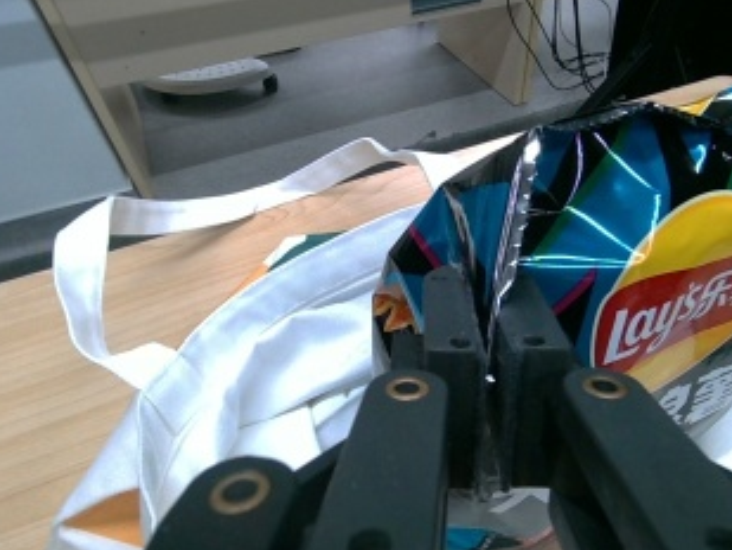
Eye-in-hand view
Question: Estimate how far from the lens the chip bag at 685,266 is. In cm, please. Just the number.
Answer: 11

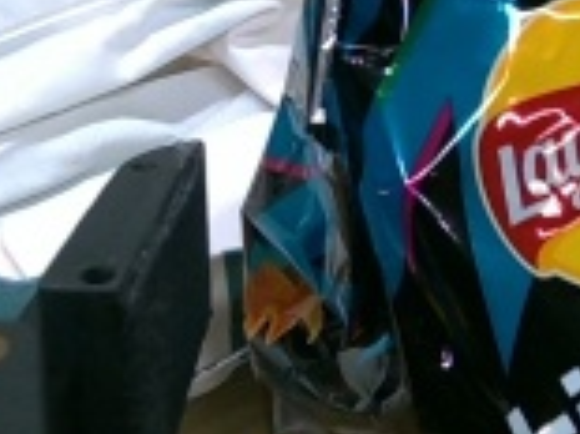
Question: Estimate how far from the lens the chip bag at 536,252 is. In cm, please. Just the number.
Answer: 13

